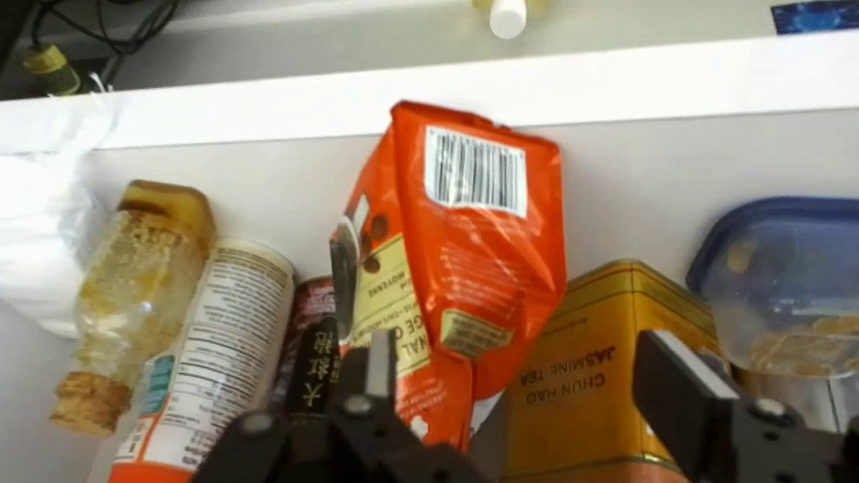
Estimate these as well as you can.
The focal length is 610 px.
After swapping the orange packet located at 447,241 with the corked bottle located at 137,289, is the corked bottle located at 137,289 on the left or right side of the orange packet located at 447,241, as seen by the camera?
right
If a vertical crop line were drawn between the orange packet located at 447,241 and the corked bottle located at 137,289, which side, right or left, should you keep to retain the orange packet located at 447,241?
right
